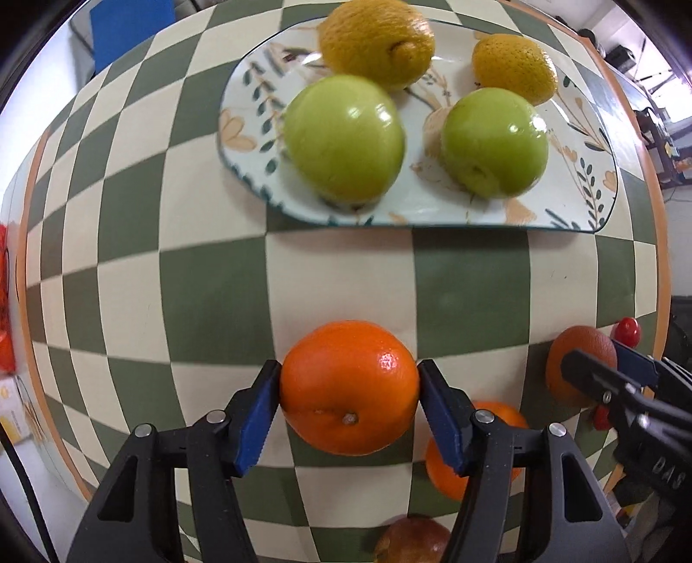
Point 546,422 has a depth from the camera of 148 millimeters.
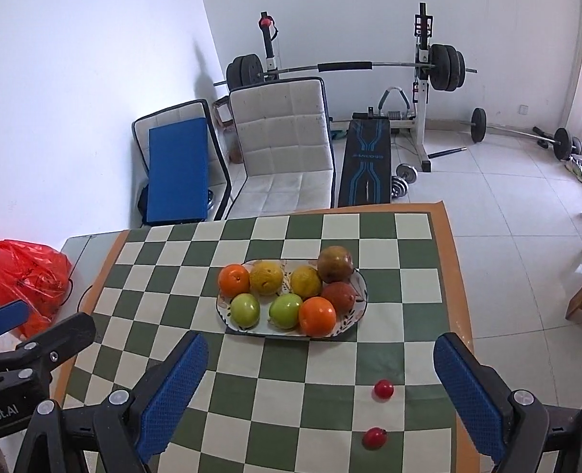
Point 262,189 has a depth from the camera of 1279 millimeters.
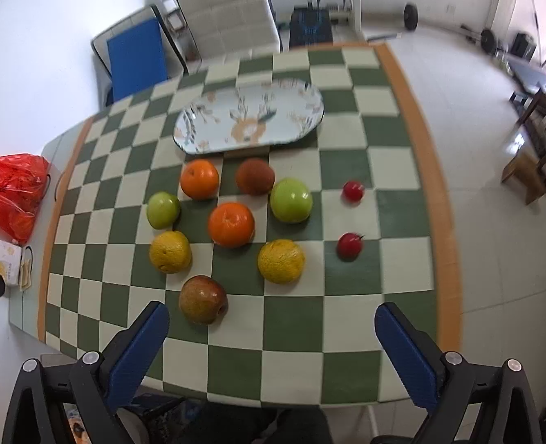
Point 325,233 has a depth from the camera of 345 millimeters.
